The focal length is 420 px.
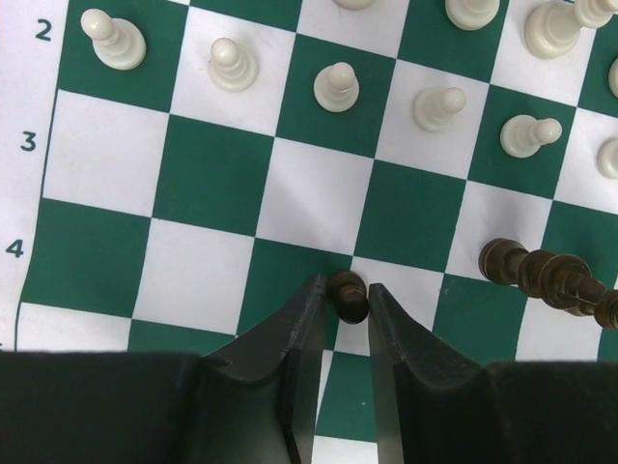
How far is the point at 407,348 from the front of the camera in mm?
83

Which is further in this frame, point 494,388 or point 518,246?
point 518,246

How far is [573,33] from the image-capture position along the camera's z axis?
137mm

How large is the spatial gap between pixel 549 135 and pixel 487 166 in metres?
0.026

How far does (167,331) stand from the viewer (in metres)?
0.159

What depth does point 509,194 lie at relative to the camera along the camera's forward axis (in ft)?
0.514

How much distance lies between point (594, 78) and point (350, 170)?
0.103 meters

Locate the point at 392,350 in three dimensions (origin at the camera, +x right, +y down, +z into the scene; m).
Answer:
(0.017, 0.024, 0.083)

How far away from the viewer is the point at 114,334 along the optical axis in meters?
0.158

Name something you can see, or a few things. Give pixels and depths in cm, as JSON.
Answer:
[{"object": "board", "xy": [211, 175], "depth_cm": 15.3}]

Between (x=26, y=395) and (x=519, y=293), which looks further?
(x=519, y=293)

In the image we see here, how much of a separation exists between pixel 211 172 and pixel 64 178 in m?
0.050

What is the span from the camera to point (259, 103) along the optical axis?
15.1cm

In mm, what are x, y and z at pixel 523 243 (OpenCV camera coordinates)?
(86, 4, 159)

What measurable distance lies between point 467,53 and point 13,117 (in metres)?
0.161

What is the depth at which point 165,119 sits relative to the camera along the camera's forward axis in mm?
151

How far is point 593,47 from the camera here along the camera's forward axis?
5.95 inches
